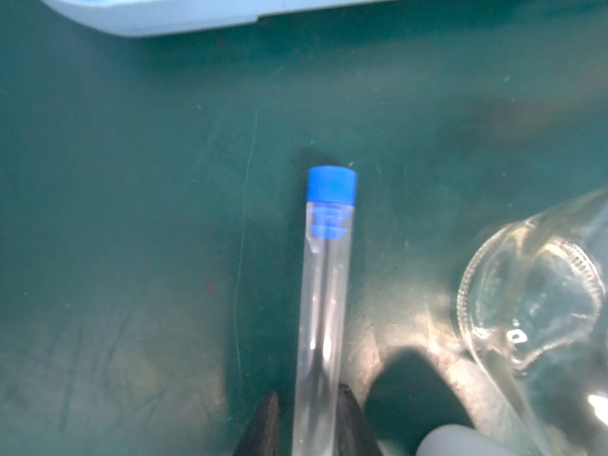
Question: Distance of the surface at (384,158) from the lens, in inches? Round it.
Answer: 4 inches.

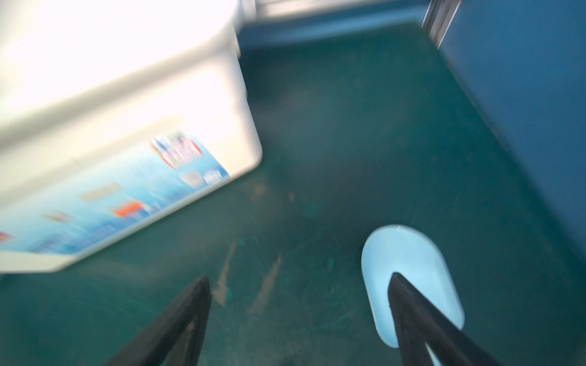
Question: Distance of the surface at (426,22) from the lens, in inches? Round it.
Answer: 15 inches.

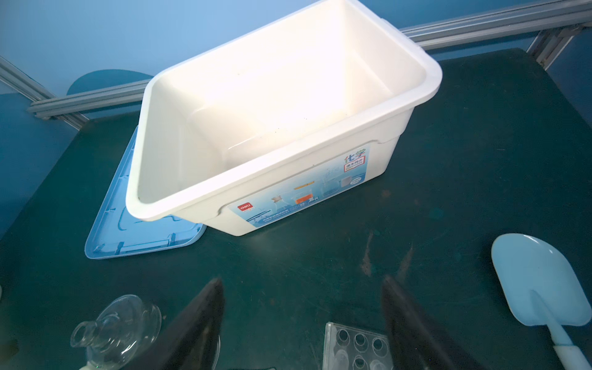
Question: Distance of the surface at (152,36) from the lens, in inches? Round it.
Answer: 17 inches.

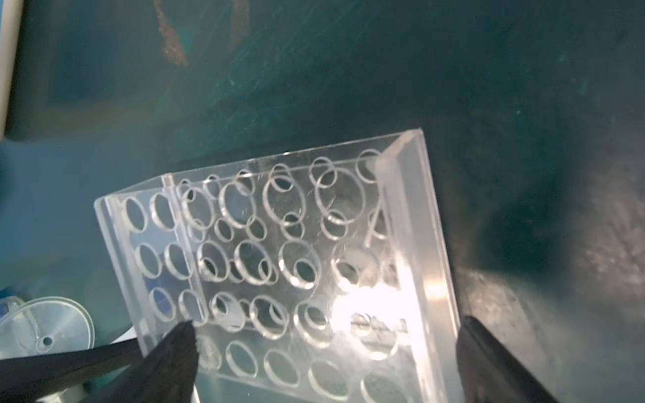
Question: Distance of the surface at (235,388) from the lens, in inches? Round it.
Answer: 8 inches.

